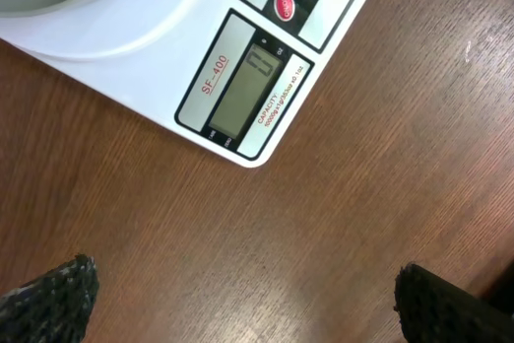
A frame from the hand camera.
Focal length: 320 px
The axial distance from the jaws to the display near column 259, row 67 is 0.114 metres.
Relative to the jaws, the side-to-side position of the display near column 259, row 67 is 0.004 metres to the right.
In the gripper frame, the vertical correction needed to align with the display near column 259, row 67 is 0.043 metres up.
